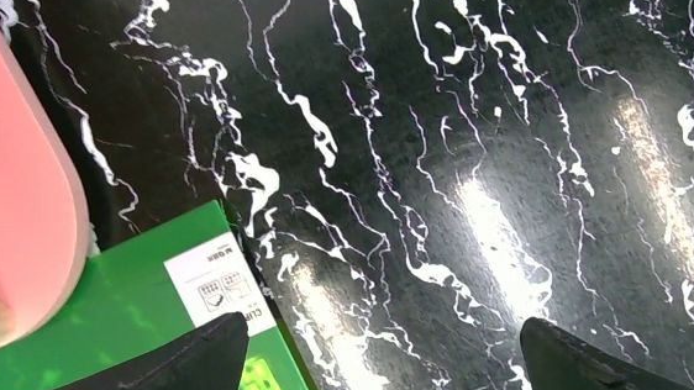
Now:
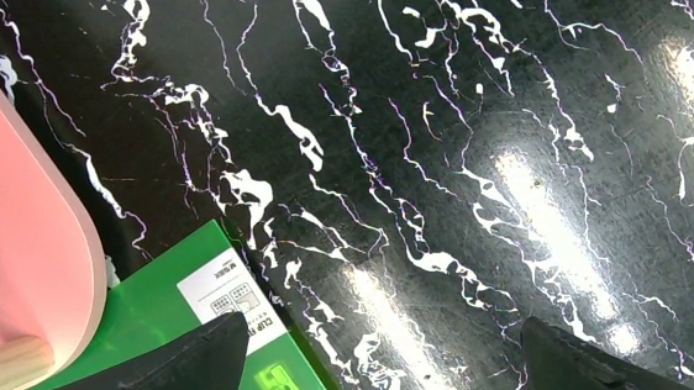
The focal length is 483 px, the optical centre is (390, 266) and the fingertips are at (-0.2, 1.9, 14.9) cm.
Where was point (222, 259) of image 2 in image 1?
[218, 243]
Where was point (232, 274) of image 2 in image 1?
[227, 259]
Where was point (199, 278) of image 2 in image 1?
[190, 259]
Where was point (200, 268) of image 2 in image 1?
[192, 249]
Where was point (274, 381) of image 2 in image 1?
[254, 375]
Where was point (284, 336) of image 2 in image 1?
[272, 329]
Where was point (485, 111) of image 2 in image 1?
[500, 134]
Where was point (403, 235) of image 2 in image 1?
[405, 242]
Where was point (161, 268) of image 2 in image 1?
[148, 243]
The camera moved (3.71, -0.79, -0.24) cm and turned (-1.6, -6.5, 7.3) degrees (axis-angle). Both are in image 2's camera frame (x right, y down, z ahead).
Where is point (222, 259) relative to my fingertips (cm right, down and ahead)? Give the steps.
Same point in image 1: (218, 243)
Lens distortion: small
Corrected for the turn = (218, 243) rotated by (1.6, 6.5, -7.3) degrees = (275, 248)
Parallax in x = 275 - 222 = 53 px
Pixels from centre = 275 - 390 = -115 px
Depth = (focal length * move right - pixels from centre * move ahead) / parallax = (483 * 3.71 - (-115) * (-0.24)) / 53 = (1791.93 - 27.6) / 53 = 1764.33 / 53 = 33.3 cm
Right of the camera = (x - centre x) * depth / focal length = (222 - 390) * 33.3 / 483 = -11.6 cm
Down from the camera = (y - centre y) * depth / focal length = (259 - 266) * 33.3 / 483 = -0.5 cm
Offset = (right, down, depth) - fingertips = (-11.6, -0.5, 33.3) - (-0.2, 1.9, 14.9) = (-11.4, -2.4, 18.4) cm
Would the fingertips close on that exact spot? no
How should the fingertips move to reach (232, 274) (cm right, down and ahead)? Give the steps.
Same point in image 1: (227, 259)
Lens distortion: small
Corrected for the turn = (227, 259) rotated by (1.6, 6.5, -7.3) degrees = (285, 263)
Parallax in x = 285 - 232 = 53 px
Pixels from centre = 285 - 390 = -105 px
Depth = (focal length * move right - pixels from centre * move ahead) / parallax = (483 * 3.71 - (-105) * (-0.24)) / 53 = (1791.93 - 25.2) / 53 = 1766.73 / 53 = 33.3 cm
Right of the camera = (x - centre x) * depth / focal length = (232 - 390) * 33.3 / 483 = -10.9 cm
Down from the camera = (y - centre y) * depth / focal length = (274 - 266) * 33.3 / 483 = 0.6 cm
Offset = (right, down, depth) - fingertips = (-10.9, 0.6, 33.3) - (-0.2, 1.9, 14.9) = (-10.7, -1.3, 18.4) cm
Would the fingertips close on that exact spot? no
